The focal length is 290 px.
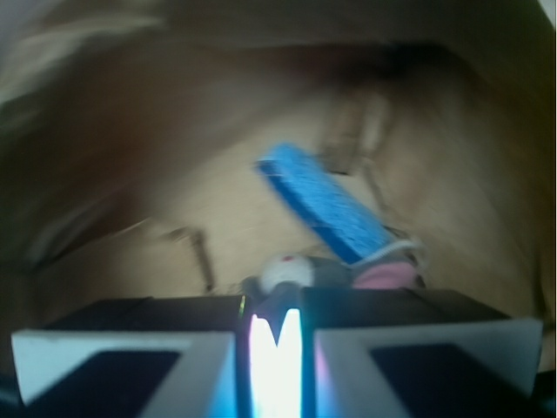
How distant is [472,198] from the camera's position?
0.14 meters

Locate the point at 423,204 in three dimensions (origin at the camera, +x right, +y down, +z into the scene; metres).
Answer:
(0.081, -0.005, 0.143)

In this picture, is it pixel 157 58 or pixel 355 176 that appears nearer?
pixel 157 58

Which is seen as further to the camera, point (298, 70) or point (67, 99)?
point (298, 70)

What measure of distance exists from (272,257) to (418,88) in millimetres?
115

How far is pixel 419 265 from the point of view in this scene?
14.0 centimetres

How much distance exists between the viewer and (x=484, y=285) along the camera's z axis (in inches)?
5.31

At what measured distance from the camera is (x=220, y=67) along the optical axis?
0.437ft

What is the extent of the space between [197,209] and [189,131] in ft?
0.14

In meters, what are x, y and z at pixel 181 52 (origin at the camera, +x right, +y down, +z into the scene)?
(-0.035, -0.067, 0.116)

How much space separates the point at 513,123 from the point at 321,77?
0.10 metres

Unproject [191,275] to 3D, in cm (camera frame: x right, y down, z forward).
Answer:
(-3.8, 3.3, 15.0)

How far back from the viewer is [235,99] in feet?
0.49

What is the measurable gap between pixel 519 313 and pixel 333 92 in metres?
0.15

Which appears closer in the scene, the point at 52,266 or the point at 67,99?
the point at 67,99

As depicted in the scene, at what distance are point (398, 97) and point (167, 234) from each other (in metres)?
0.14

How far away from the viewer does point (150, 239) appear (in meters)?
0.15

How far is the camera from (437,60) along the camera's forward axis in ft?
0.43

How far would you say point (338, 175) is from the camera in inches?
5.81

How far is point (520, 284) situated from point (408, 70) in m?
0.12

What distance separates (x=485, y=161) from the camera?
138 millimetres
